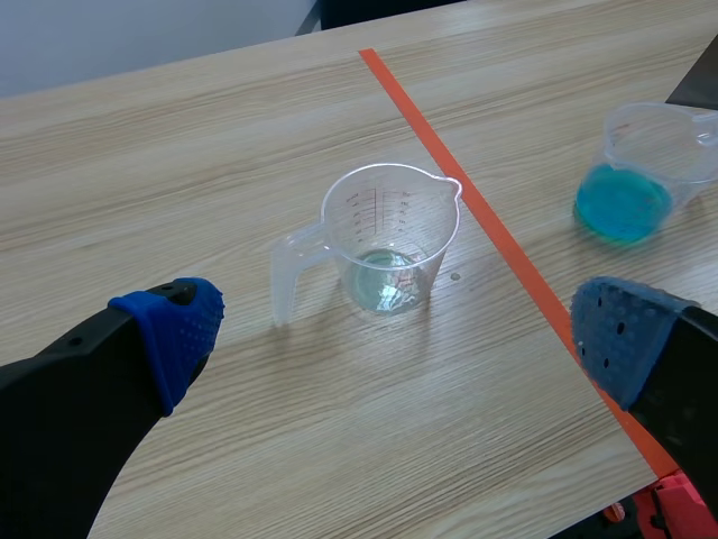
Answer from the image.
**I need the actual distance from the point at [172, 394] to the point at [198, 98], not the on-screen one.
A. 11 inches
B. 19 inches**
B. 19 inches

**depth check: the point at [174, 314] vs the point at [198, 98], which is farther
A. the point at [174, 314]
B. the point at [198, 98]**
B. the point at [198, 98]

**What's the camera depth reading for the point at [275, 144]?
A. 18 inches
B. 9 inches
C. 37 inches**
A. 18 inches

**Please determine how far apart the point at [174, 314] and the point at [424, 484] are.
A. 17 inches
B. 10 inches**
B. 10 inches

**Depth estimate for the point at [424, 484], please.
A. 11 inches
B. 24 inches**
A. 11 inches

